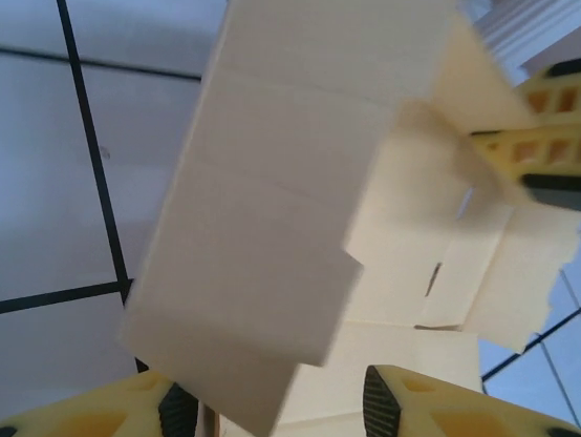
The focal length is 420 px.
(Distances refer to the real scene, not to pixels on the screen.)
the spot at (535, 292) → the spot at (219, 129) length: 24.9 centimeters
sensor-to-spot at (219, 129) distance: 7.3 centimeters
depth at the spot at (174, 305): 7.3 centimeters
